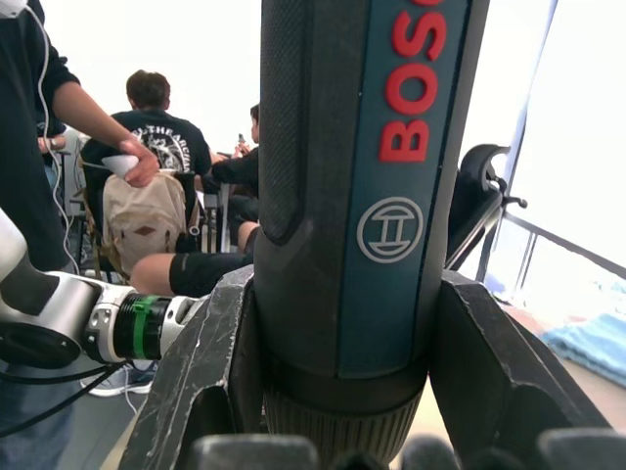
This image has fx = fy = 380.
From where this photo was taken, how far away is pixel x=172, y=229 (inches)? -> 50
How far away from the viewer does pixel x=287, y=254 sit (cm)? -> 7
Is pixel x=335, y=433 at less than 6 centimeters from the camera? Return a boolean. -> False
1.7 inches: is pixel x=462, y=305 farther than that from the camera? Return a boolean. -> True
